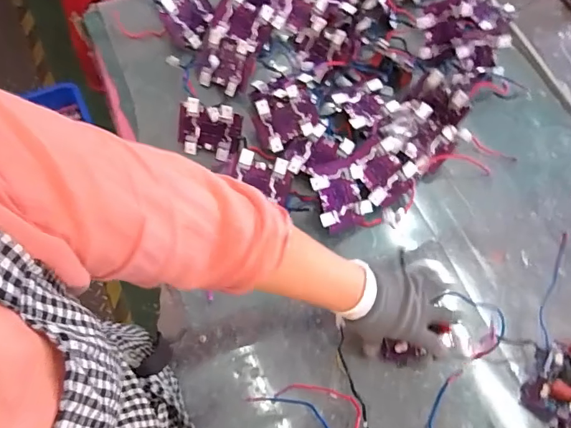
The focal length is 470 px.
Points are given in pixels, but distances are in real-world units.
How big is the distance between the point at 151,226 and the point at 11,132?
0.338 ft

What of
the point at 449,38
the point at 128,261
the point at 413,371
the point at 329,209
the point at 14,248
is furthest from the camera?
the point at 449,38

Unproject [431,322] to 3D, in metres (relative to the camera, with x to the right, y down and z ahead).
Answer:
(0.183, 0.137, 0.577)

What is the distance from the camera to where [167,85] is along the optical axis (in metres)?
0.795

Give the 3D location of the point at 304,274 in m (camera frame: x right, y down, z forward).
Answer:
(0.019, 0.063, 0.475)

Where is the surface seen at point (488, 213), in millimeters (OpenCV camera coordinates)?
(313, 0, 723)

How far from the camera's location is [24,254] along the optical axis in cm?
23.2

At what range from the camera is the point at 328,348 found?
62.2 centimetres

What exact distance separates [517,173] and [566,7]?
39.2 cm

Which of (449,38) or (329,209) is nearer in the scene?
(329,209)

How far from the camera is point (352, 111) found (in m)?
0.760

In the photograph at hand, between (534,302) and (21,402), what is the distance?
0.674 meters

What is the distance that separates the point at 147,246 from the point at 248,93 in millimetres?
528

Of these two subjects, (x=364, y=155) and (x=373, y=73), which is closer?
(x=364, y=155)

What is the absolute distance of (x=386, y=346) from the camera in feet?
2.043

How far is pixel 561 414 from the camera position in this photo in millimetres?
575

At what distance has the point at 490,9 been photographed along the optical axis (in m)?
0.880

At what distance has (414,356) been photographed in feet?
2.011

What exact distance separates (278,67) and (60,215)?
0.648 metres

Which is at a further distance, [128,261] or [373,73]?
[373,73]

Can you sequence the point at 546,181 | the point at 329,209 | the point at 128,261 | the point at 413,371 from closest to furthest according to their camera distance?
the point at 128,261
the point at 413,371
the point at 329,209
the point at 546,181

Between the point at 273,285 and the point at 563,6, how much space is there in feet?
2.747

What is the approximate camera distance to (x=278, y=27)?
32.75 inches
